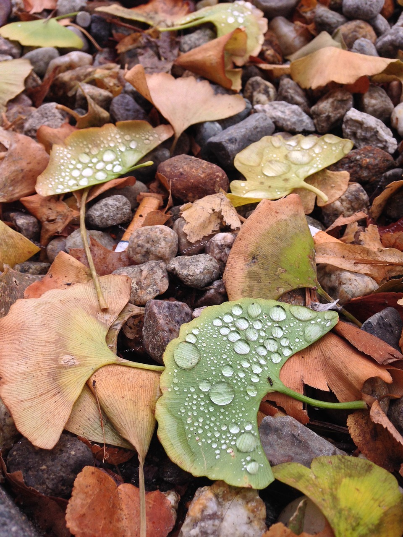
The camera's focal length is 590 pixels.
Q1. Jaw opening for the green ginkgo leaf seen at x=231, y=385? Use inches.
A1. Approx. 2.4 in

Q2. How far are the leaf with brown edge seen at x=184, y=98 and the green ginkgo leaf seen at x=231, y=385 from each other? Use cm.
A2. Approx. 14.1 cm

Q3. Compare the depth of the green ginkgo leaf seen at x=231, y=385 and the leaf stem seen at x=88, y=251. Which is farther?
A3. The leaf stem

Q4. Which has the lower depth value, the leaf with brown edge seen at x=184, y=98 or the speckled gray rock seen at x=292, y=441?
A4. The speckled gray rock

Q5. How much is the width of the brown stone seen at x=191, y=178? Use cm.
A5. Approx. 1.8 cm

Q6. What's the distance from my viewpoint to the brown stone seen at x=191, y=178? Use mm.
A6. Approx. 235 mm

